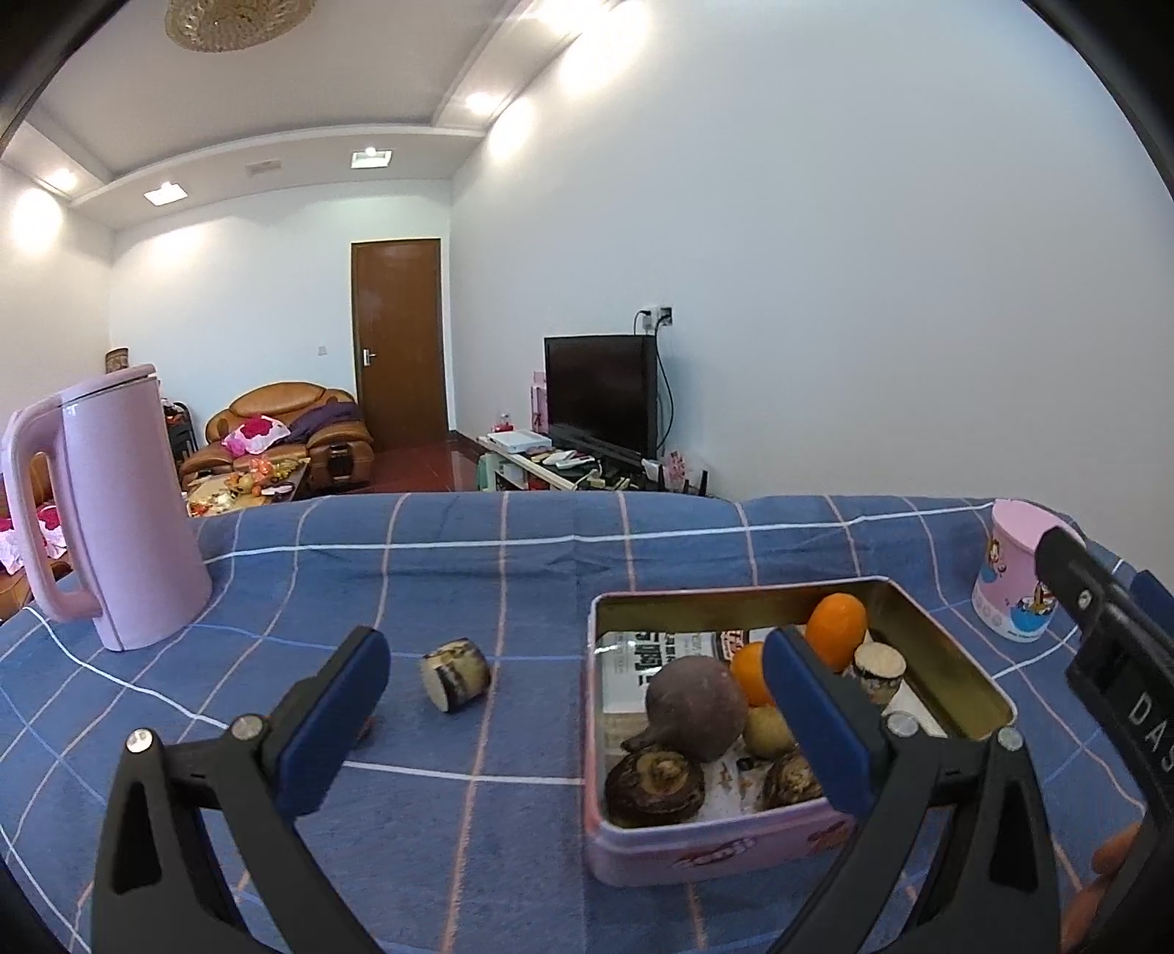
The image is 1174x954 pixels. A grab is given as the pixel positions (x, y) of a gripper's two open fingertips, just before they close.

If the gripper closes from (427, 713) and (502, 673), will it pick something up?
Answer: Yes

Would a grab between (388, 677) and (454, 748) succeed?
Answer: No

